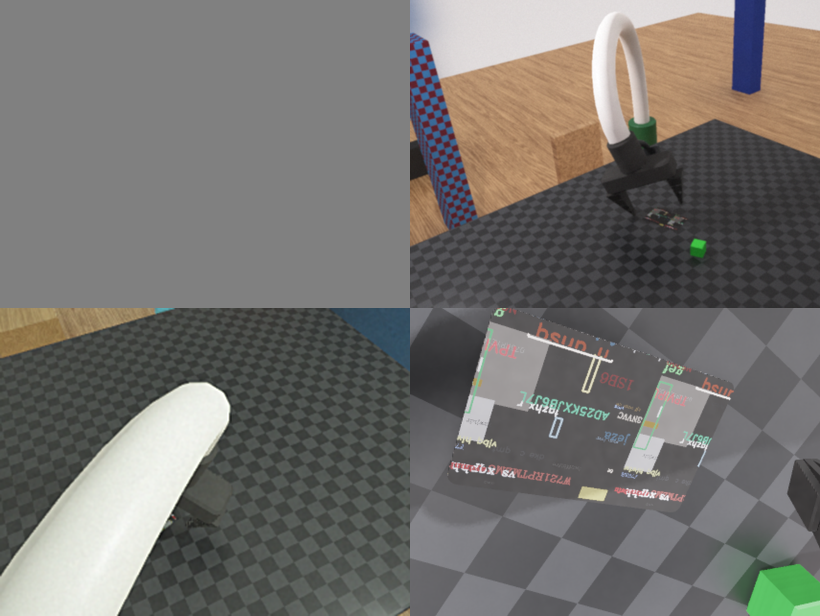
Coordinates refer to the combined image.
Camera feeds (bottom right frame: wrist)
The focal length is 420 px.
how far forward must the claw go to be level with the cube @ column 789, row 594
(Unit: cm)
3.6 cm
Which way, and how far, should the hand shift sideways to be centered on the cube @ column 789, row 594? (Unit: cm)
right by 8.7 cm
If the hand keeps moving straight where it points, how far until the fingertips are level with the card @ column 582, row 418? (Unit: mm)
28 mm
